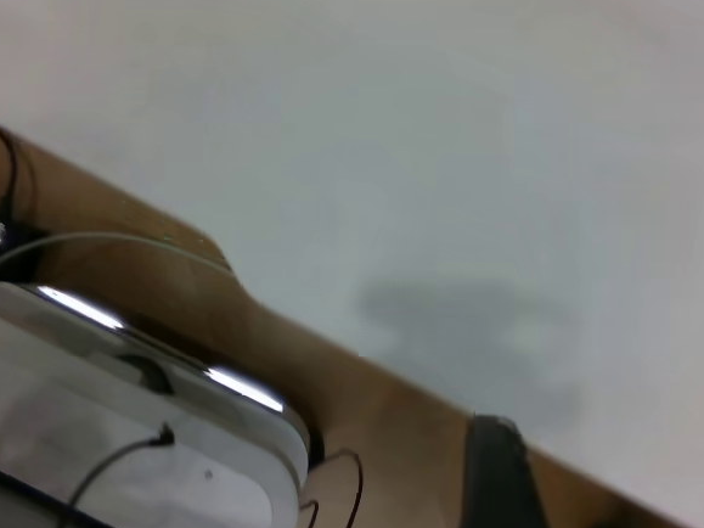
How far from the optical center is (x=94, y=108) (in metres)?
0.500

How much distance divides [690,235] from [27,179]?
1.592 ft

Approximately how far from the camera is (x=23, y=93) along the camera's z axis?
0.500m

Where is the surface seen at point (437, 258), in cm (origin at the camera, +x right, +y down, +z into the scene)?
(5.8, -0.4, 49.9)

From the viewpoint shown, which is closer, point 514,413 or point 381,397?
point 514,413

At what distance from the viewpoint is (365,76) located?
501 mm

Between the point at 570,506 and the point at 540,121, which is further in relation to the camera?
the point at 570,506

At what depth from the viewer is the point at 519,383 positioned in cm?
49.8

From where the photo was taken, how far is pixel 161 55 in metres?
0.500

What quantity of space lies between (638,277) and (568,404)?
9.7 cm

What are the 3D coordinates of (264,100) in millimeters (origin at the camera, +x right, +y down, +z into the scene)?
(-59, -111, 500)

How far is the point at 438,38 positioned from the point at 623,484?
324 millimetres

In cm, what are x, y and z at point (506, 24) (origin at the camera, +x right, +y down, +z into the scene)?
(10.4, -16.1, 50.1)

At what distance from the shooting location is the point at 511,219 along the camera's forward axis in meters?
0.500

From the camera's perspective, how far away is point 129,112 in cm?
50.0

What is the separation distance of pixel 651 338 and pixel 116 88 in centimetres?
39.6

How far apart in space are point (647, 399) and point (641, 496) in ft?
0.214

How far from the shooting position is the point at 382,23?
0.501 meters

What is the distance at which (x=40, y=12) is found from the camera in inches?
19.69

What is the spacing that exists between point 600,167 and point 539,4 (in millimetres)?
117
